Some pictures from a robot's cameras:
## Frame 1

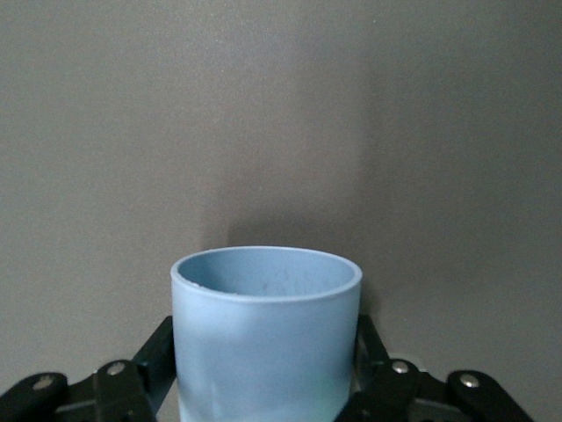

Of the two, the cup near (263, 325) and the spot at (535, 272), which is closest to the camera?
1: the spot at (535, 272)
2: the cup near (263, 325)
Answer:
2
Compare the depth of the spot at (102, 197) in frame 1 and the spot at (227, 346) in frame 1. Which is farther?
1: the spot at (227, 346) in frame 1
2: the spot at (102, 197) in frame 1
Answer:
2
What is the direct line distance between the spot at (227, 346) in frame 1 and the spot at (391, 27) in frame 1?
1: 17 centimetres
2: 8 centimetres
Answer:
1
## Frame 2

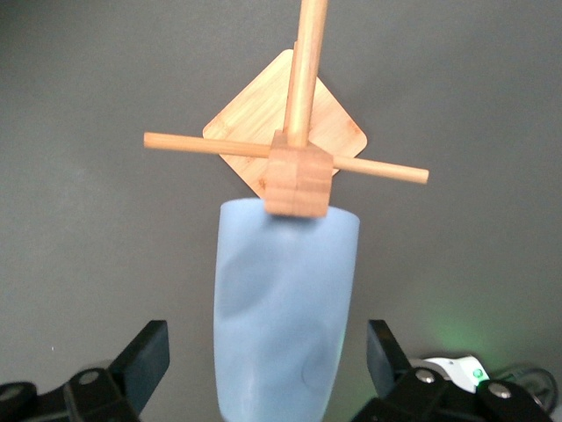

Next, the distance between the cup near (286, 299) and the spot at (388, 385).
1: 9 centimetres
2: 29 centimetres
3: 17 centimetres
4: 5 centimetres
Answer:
4
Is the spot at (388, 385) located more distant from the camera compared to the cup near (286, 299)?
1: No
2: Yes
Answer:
1
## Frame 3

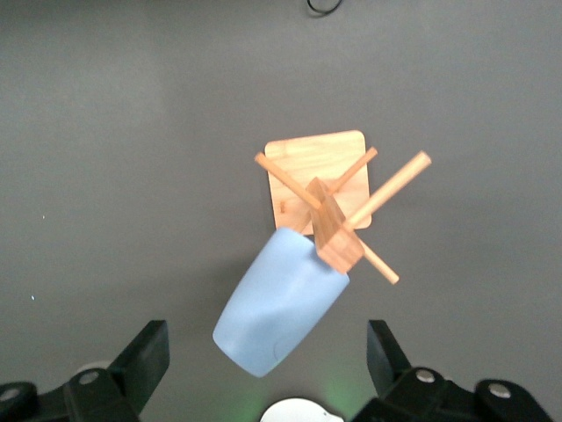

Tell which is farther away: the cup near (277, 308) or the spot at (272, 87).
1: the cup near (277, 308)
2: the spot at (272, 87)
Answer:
2
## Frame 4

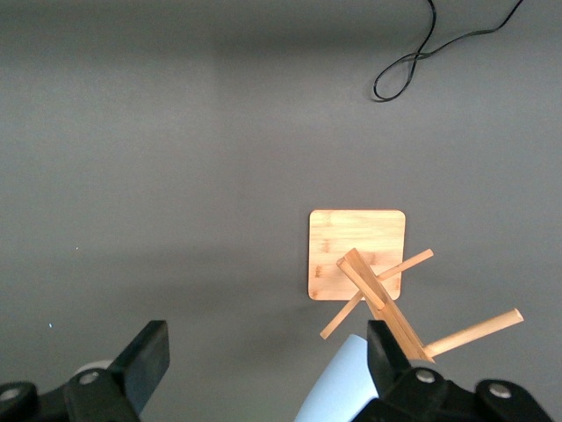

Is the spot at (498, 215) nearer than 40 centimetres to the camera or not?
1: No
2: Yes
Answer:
1
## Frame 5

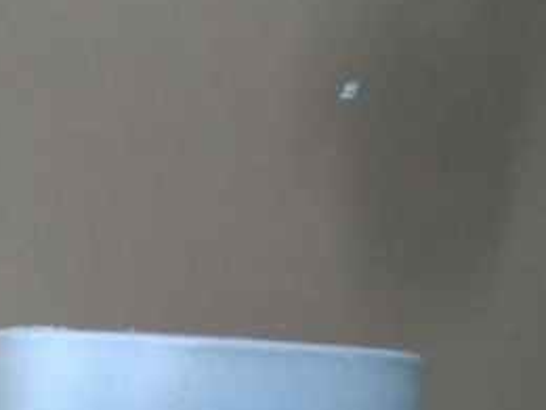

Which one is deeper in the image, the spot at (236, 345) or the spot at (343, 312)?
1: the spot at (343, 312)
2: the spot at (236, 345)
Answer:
1
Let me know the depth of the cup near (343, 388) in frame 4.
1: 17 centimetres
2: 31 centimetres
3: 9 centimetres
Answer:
2
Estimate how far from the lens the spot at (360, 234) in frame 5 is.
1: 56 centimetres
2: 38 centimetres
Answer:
2
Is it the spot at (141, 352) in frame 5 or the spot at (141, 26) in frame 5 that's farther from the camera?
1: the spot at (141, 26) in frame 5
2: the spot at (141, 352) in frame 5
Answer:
1
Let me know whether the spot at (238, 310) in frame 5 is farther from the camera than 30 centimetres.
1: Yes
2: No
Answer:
1
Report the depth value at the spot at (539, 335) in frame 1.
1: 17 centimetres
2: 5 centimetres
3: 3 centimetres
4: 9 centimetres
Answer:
1
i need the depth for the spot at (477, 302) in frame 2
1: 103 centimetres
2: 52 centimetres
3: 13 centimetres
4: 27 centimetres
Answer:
2
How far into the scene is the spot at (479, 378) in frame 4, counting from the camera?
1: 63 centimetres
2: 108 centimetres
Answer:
1
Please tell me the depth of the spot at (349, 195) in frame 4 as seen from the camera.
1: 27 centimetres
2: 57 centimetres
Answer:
2
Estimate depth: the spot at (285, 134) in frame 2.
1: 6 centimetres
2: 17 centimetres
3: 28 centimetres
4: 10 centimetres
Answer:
2
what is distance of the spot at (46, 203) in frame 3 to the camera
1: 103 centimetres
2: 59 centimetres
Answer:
2
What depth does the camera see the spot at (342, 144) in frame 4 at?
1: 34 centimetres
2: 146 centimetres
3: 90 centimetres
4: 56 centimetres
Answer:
4
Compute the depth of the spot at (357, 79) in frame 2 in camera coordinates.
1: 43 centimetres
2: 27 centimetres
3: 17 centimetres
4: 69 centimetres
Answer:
1
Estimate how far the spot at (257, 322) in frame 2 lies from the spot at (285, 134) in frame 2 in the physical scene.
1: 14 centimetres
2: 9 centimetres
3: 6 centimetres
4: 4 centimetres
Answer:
2
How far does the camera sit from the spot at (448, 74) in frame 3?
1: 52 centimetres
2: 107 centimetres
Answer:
1
